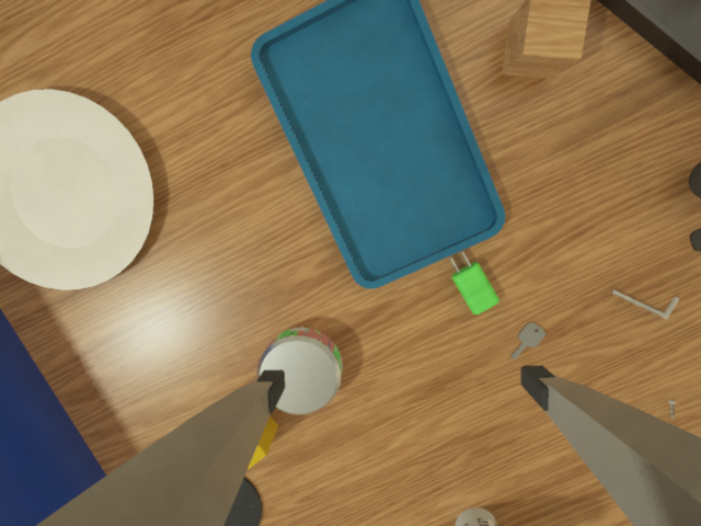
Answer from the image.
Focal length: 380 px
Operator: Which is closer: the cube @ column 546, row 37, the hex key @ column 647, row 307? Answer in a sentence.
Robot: Comparing the cube @ column 546, row 37 with the hex key @ column 647, row 307, the nearer to the camera is the cube.
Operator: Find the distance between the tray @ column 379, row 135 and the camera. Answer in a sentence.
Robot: The estimated depth of the tray @ column 379, row 135 from the camera is 14.6 inches.
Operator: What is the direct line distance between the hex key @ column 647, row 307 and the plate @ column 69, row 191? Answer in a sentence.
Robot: The 3D distance between the hex key @ column 647, row 307 and the plate @ column 69, row 191 comes to 23.7 inches.
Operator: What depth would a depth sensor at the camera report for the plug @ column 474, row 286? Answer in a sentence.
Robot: In this image, the depth of the plug @ column 474, row 286 is roughly 14.8 inches.
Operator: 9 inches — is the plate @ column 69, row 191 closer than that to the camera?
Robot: no
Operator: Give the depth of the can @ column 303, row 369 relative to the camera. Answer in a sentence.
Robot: Seen from the camera, the can @ column 303, row 369 lies at a depth of 14.7 inches.
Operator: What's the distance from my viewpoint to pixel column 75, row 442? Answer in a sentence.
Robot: From where the picture was taken, pixel column 75, row 442 is about 18.3 inches away.
